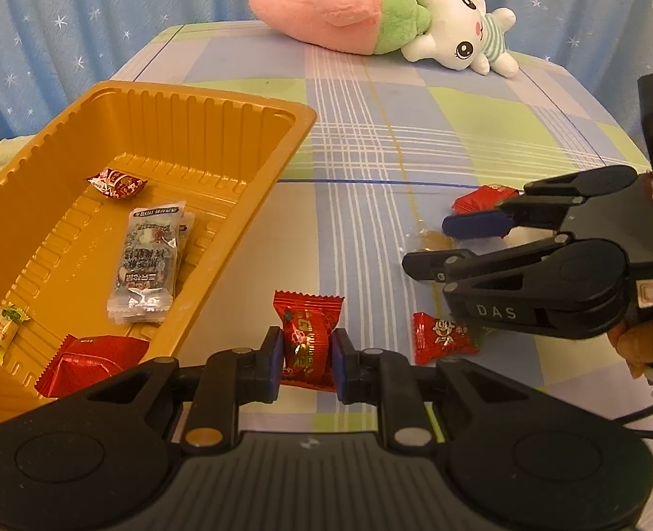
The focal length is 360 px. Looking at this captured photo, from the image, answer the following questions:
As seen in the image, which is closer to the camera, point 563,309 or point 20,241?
point 563,309

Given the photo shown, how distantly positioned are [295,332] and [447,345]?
0.318ft

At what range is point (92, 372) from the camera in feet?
0.48

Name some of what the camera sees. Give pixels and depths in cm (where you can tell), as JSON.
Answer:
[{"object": "orange ribbed plastic tray", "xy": [204, 104], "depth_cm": 23.6}, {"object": "small red foil-wrapped candy", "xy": [307, 337], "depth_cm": 15.1}, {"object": "clear packet", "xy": [145, 261]}]

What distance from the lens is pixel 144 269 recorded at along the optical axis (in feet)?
0.64

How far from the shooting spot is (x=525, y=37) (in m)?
0.54

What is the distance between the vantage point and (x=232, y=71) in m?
0.38

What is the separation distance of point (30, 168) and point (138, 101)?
0.11 metres

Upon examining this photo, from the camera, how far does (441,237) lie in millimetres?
253

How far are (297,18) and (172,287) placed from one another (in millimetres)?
395

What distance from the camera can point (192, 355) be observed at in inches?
7.58

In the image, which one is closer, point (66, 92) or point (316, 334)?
point (316, 334)

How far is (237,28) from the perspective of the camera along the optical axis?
480 mm

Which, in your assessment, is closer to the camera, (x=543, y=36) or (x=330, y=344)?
(x=330, y=344)

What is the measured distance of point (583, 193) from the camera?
6.40 inches

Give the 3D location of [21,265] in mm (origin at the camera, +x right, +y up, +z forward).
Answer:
(-239, -3, 203)

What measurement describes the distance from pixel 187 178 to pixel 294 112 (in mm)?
110

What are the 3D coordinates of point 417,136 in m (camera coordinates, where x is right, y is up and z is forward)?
(0.089, 0.124, 0.322)
